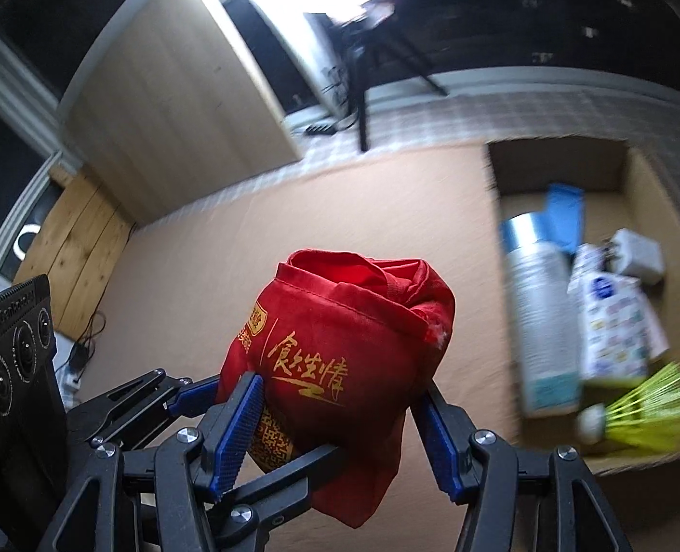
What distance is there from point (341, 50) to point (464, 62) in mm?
219

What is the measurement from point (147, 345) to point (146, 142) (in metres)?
0.401

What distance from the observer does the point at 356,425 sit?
0.305ft

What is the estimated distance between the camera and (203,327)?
351 millimetres

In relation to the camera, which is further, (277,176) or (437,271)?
(277,176)

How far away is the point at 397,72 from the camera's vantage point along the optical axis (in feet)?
1.441

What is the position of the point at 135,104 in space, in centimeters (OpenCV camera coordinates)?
(-38.3, -34.0, 39.8)

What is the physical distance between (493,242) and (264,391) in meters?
0.229

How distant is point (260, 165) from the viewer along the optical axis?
481mm

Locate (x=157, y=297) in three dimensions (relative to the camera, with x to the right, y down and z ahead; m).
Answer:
(-0.316, 0.031, 0.448)

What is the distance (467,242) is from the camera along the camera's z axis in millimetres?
255

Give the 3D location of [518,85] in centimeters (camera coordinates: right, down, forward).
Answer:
(29.3, -32.3, 35.3)

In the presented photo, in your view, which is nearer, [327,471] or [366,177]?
[327,471]

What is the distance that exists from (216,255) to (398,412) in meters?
0.392

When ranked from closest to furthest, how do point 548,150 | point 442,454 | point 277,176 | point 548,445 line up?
1. point 442,454
2. point 548,445
3. point 548,150
4. point 277,176

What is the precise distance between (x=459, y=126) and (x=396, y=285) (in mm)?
348

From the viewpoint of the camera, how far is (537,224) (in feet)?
0.593

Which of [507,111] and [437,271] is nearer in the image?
[437,271]

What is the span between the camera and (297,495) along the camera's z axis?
7.1 centimetres

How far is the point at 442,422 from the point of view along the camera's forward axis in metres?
0.085

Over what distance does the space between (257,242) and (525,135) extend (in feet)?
1.259

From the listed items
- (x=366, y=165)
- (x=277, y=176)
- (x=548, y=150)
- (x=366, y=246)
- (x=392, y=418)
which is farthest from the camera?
(x=277, y=176)

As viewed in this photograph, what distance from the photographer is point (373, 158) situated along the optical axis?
37.8cm
